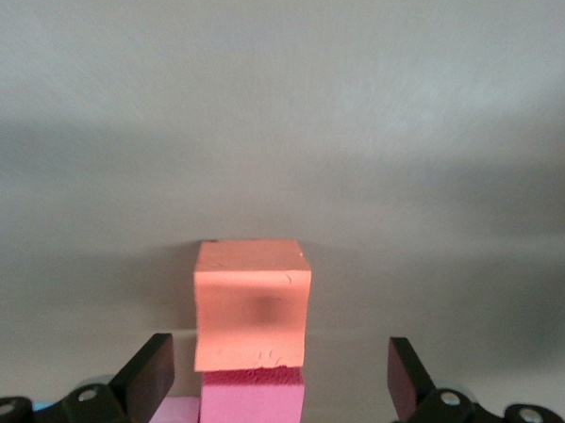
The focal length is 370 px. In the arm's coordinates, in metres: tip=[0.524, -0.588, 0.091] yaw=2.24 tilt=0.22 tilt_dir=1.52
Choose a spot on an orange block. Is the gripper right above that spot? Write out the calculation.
Orange block: at (252, 302)
Going straight down, the gripper lands at: (274, 316)
Gap right in the image ≈ -0.012 m
Gap up in the image ≈ 0.009 m
Image right, in the arm's axes = (cos(yaw), sin(yaw)) = (cos(2.24), sin(2.24)) = (-0.620, 0.784)
Image up, in the arm's axes = (-sin(yaw), cos(yaw)) = (-0.784, -0.620)
Move = gap right × image right + gap up × image up = -0.012 × (-0.620, 0.784) + 0.009 × (-0.784, -0.620) = (0.000, -0.015) m
Goal = tip + move = (0.524, -0.588) + (0.000, -0.015) = (0.524, -0.603) m
Length of the move = √(0.000² + (-0.015)²) = 0.015 m
Lined up (within 0.02 m)? 0.015 < 0.02, so yes
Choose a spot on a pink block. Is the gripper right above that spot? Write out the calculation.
Pink block: at (252, 407)
Going straight down, the gripper lands at: (274, 316)
Gap right in the image ≈ -0.015 m
Gap up in the image ≈ -0.059 m
Image right, in the arm's axes = (cos(yaw), sin(yaw)) = (cos(2.24), sin(2.24)) = (-0.620, 0.784)
Image up, in the arm's axes = (-sin(yaw), cos(yaw)) = (-0.784, -0.620)
Move = gap right × image right + gap up × image up = -0.015 × (-0.620, 0.784) + (-0.059) × (-0.784, -0.620) = (0.056, 0.025) m
Goal = tip + move = (0.524, -0.588) + (0.056, 0.025) = (0.580, -0.563) m
Length of the move = √(0.056² + 0.025²) = 0.061 m
Lined up (within 0.02 m)? 0.061 ≥ 0.02, so no
